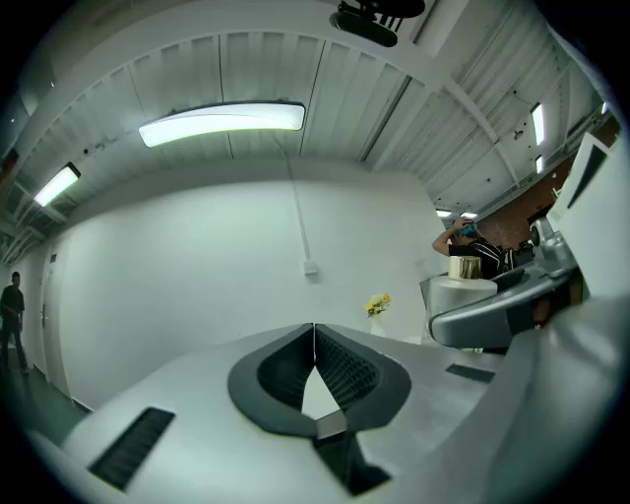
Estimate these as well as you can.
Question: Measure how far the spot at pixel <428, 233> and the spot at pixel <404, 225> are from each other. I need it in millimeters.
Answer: Looks like 387 mm.

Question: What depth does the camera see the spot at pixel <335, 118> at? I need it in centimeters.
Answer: 112.0 cm or so.

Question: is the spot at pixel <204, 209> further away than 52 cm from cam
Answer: Yes

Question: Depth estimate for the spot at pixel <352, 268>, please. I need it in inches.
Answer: 43.1 in, roughly.

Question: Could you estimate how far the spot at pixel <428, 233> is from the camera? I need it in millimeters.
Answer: Roughly 1445 mm.

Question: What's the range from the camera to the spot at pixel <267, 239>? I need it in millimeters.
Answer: Somewhere near 1038 mm.

